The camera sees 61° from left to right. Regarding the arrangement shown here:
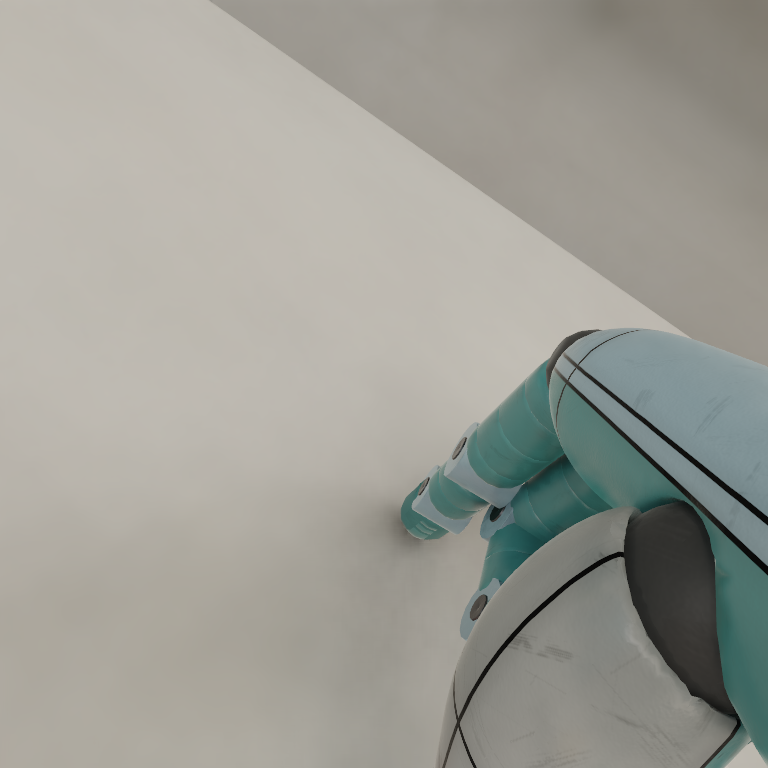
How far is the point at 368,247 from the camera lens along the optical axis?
0.35m

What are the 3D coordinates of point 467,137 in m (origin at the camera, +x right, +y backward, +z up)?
(0.159, -1.244, 0.470)

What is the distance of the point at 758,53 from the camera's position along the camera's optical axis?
1052 millimetres

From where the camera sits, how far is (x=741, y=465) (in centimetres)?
7.9

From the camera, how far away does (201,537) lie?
198 millimetres

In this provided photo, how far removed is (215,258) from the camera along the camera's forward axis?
28.4cm

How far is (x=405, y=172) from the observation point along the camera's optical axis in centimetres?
43.9

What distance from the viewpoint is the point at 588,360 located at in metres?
0.12

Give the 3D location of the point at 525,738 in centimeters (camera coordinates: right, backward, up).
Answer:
(1.8, -8.5, -4.6)

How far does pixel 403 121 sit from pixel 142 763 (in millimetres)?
1256

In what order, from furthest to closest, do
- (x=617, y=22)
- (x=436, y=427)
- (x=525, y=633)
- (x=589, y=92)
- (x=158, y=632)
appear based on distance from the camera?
(x=589, y=92) → (x=617, y=22) → (x=436, y=427) → (x=158, y=632) → (x=525, y=633)

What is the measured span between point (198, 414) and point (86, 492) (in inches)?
1.89

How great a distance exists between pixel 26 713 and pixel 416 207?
34.0 cm

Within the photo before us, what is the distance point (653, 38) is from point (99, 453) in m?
1.18

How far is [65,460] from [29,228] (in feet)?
0.33

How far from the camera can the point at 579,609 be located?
8.3 cm

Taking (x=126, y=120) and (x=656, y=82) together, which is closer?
(x=126, y=120)

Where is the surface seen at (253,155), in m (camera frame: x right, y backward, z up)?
(-0.071, -0.354, 0.124)

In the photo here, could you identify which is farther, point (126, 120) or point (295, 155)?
point (295, 155)

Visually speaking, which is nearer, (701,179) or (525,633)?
(525,633)

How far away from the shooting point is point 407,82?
1.21 metres

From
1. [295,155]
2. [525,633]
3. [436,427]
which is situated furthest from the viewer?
[295,155]

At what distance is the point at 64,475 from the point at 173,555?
39 mm
